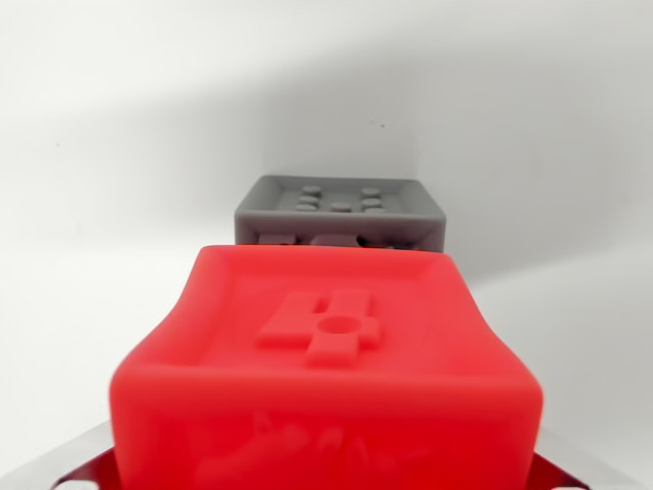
> Estimate how far from the lens the spot at pixel (227, 214) is.
Options: 540 millimeters | 110 millimeters | 187 millimeters | 318 millimeters
187 millimeters
> what is distance of the spot at pixel (141, 250) to the camera
Options: 191 millimeters | 656 millimeters | 1215 millimeters | 354 millimeters
191 millimeters
> What's nearer the camera in this picture, the spot at pixel (66, 435) or the spot at pixel (616, 228)?
Options: the spot at pixel (616, 228) | the spot at pixel (66, 435)
the spot at pixel (616, 228)
> I want to know how far the spot at pixel (471, 50) is from the camera.
Options: 169 millimeters | 101 millimeters
169 millimeters
> At what distance from the camera does the spot at pixel (479, 273) appear?
Options: 192 millimeters | 41 millimeters | 115 millimeters | 69 millimeters
192 millimeters
> Is the spot at pixel (184, 48) less than 250 millimeters from the camera?
Options: No | Yes
Yes
> Please give distance of the spot at pixel (141, 250) from the spot at pixel (227, 214).
Options: 71 millimeters | 35 millimeters
35 millimeters
